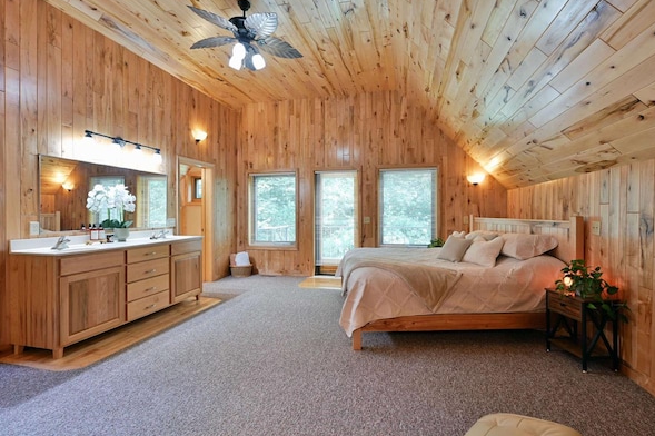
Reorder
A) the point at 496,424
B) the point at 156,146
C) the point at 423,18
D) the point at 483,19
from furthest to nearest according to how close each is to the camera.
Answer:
the point at 156,146, the point at 423,18, the point at 483,19, the point at 496,424

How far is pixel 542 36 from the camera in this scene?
185cm

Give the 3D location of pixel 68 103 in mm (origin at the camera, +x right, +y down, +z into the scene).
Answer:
(-2624, -1162, 3214)

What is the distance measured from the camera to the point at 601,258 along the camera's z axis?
99.3 inches

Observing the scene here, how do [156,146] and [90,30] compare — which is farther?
[156,146]

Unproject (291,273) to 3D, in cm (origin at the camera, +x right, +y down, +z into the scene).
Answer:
(-65, 102, 580)

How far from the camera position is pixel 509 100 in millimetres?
2660

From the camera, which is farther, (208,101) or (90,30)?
(208,101)

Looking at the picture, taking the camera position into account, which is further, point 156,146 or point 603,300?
point 156,146

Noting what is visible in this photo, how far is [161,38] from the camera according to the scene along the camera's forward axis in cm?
368

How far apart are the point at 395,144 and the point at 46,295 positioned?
480 centimetres

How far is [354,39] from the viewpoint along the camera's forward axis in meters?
3.60

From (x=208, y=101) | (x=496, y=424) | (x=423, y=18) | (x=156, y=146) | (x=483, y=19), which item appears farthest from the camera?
(x=208, y=101)

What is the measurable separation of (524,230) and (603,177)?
1.38 metres

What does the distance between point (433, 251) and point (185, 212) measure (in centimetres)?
461

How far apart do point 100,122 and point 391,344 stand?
154 inches

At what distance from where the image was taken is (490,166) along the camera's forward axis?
4.49 m

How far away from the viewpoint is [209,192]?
17.8 feet

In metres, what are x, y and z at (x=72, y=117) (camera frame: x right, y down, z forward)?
(-2.61, -1.04, 3.25)

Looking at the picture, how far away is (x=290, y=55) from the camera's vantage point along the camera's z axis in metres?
3.19

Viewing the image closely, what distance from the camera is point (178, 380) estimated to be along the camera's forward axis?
2.25m

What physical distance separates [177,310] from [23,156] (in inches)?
85.6

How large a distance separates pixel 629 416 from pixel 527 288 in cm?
111
